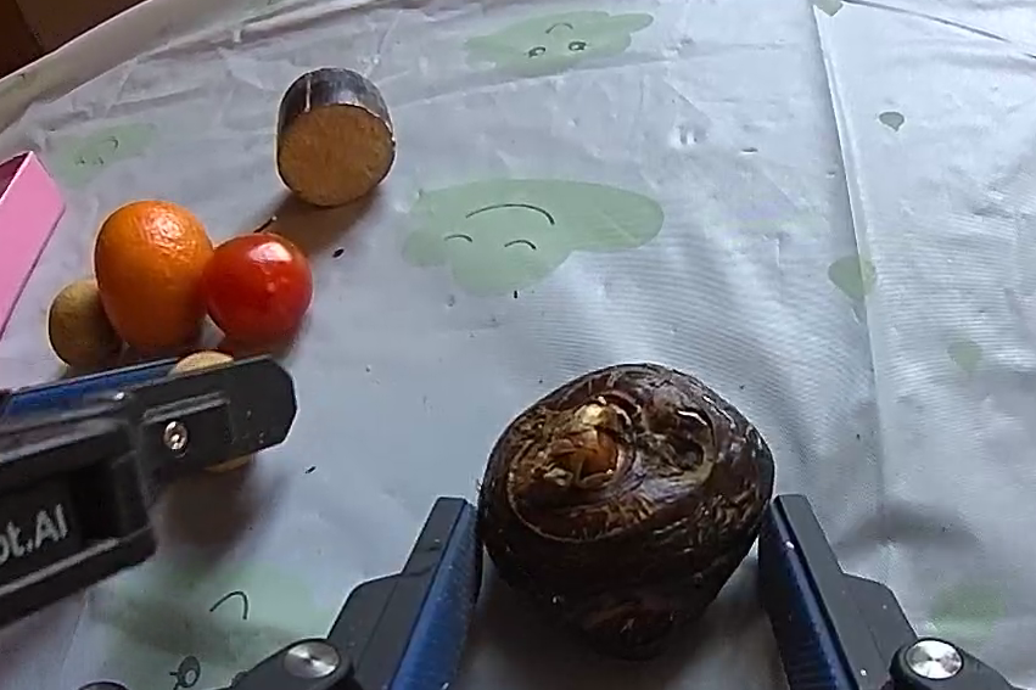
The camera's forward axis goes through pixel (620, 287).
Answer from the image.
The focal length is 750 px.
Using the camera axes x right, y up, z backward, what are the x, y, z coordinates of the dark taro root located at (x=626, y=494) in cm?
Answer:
[0.1, -2.5, -10.6]
